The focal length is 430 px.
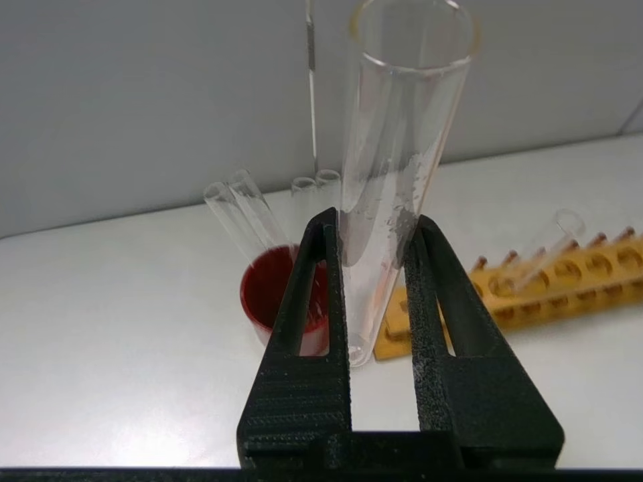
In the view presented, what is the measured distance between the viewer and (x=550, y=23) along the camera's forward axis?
39.0 centimetres

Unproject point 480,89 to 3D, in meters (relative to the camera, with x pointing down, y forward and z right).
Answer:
(-0.158, 0.444, 0.166)

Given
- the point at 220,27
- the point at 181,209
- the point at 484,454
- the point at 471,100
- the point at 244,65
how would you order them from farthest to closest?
the point at 181,209, the point at 471,100, the point at 244,65, the point at 220,27, the point at 484,454

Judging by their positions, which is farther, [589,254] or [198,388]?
[198,388]

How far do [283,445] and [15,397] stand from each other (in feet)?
1.45

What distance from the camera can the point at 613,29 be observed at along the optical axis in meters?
0.41

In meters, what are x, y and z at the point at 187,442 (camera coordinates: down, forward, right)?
(0.173, 0.374, -0.114)

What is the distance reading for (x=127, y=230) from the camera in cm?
49.0

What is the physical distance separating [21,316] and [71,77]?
247 mm

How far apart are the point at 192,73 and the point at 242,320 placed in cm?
23.2

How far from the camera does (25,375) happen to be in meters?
0.41

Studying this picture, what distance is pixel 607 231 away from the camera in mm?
474

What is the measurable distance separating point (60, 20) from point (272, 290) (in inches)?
10.31

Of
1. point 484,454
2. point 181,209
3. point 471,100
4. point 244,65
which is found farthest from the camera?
point 181,209

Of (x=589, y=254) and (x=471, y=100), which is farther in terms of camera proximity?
(x=471, y=100)

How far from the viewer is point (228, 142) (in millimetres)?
442

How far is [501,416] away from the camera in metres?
0.07

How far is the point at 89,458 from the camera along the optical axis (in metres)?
0.37

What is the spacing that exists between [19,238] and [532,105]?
0.59 m

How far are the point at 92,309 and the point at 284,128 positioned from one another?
0.27 m

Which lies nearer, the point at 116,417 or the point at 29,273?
the point at 116,417

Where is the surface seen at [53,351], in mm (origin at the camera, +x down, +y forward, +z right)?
(106, 420, -257)

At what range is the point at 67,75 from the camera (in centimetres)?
35.0
